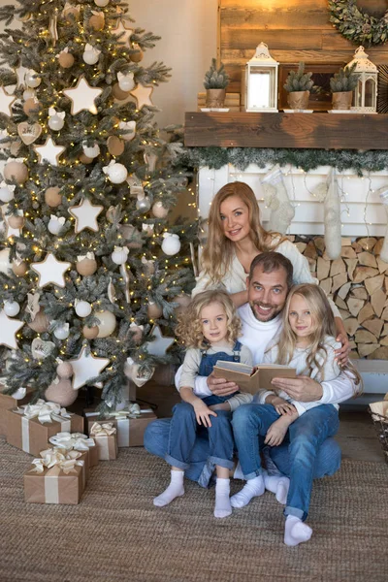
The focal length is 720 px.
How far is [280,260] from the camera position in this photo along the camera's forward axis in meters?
2.76

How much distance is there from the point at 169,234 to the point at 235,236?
372mm

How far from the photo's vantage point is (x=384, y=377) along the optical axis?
3.70m

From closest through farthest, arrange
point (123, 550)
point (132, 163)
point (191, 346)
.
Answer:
point (123, 550) → point (191, 346) → point (132, 163)

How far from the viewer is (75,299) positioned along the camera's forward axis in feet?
10.1

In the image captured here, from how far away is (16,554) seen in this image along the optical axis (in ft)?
7.25

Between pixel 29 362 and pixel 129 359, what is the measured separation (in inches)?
17.8

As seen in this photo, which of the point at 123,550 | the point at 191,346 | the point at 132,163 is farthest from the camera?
the point at 132,163

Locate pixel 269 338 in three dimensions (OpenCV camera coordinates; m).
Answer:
(0.29, 0.18, 2.81)

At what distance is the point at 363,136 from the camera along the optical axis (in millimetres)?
3434

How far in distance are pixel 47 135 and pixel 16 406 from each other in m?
1.21

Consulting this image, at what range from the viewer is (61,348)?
317cm

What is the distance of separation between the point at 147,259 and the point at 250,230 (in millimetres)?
549

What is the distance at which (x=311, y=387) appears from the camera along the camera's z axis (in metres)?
2.56

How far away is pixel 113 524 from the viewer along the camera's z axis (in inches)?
95.3

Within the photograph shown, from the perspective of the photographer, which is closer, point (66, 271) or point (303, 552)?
point (303, 552)

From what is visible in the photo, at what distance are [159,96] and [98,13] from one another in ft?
4.05

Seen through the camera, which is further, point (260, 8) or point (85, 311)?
point (260, 8)

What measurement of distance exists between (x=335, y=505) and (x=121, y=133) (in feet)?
5.80

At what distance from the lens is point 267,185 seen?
3.49 meters

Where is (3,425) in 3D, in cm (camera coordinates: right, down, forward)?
(-85, 60, 323)

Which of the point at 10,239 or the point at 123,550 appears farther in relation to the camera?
the point at 10,239

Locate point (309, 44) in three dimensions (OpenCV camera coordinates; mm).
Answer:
(626, -1332, 3896)
